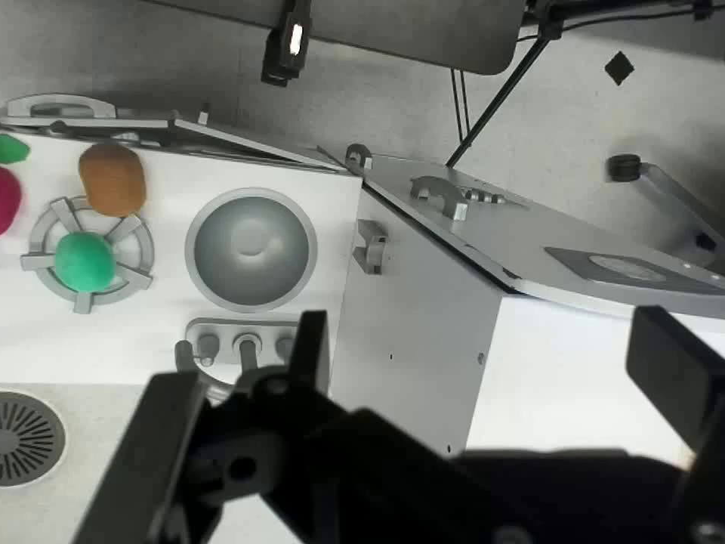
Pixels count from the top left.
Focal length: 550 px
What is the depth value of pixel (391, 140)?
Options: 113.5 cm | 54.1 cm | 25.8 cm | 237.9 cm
113.5 cm
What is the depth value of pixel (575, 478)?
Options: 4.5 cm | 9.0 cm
9.0 cm
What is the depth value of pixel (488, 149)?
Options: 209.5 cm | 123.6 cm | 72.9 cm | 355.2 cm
123.6 cm
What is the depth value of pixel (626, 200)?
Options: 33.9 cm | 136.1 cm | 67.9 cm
136.1 cm
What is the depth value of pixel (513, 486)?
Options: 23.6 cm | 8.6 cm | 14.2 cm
8.6 cm
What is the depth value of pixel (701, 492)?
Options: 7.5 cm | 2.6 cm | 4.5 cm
7.5 cm
